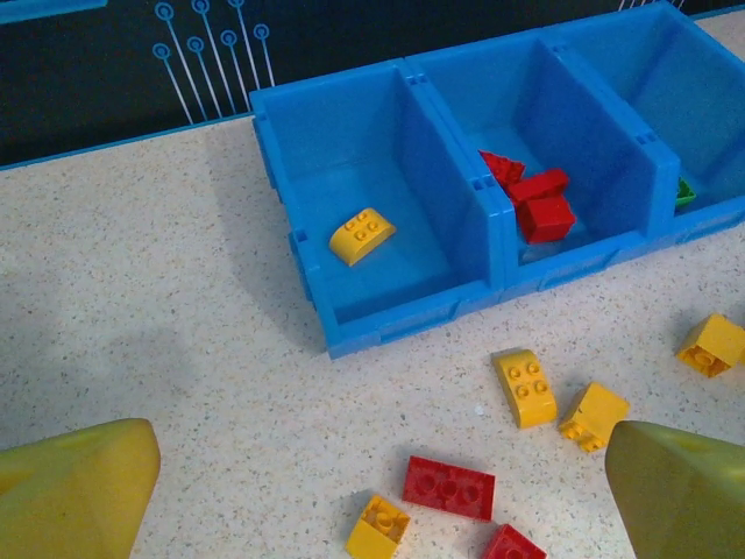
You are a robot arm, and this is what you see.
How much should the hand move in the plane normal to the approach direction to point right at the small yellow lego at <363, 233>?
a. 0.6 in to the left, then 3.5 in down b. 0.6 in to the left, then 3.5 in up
a. 0.6 in to the left, then 3.5 in down
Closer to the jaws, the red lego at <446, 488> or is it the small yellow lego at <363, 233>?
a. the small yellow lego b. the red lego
b. the red lego
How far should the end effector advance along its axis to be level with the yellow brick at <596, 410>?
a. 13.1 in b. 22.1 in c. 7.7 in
c. 7.7 in
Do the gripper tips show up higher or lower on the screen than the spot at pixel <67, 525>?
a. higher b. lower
a. higher
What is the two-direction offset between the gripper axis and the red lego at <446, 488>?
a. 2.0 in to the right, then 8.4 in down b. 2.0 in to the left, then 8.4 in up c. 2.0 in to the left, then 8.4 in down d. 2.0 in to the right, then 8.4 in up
a. 2.0 in to the right, then 8.4 in down
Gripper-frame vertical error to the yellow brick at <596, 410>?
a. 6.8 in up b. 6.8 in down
b. 6.8 in down
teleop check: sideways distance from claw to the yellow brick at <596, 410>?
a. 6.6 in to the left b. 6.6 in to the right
b. 6.6 in to the right
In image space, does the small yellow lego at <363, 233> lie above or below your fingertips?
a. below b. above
b. above
